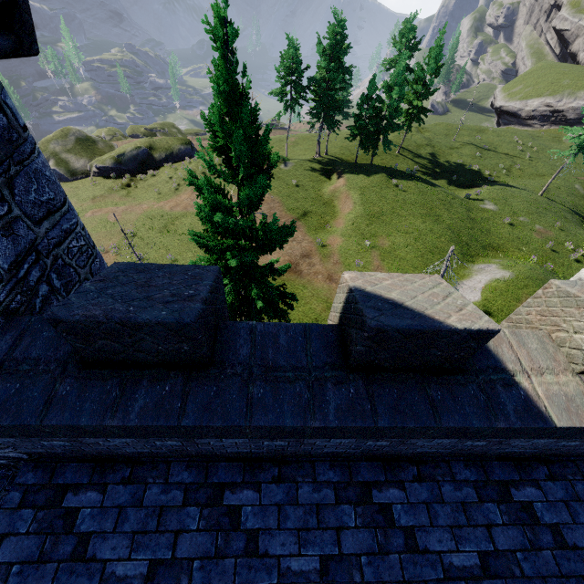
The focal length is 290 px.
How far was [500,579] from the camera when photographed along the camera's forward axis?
12.2ft

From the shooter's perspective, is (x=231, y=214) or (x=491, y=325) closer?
(x=491, y=325)

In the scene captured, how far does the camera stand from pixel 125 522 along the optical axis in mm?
3793

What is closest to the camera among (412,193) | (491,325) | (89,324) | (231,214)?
(89,324)

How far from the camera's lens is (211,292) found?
3.30m

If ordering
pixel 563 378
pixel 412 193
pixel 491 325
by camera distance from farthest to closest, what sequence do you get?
pixel 412 193, pixel 563 378, pixel 491 325

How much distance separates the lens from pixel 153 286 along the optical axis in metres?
3.21

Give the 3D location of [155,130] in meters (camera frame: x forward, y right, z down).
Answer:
(57.75, -26.98, -32.03)

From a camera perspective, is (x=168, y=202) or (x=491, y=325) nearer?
(x=491, y=325)

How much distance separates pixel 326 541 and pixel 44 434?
144 inches

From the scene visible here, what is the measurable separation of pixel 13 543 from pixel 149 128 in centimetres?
6883

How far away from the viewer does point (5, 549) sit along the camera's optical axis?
3555mm

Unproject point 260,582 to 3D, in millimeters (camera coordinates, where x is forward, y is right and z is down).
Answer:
(3529, -381, 3513)

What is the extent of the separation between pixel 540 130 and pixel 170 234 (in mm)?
66439

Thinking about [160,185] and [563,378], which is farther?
[160,185]

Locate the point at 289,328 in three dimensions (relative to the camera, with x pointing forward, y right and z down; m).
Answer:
(3.87, -0.03, 0.49)

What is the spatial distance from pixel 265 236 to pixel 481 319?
23.4 feet

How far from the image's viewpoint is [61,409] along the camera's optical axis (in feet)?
9.96

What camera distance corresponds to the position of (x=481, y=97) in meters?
78.5

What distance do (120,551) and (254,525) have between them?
164 cm

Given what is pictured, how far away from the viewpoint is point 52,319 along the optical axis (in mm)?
2623

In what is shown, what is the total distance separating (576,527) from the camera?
4117 millimetres

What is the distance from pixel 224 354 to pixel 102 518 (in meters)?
2.75
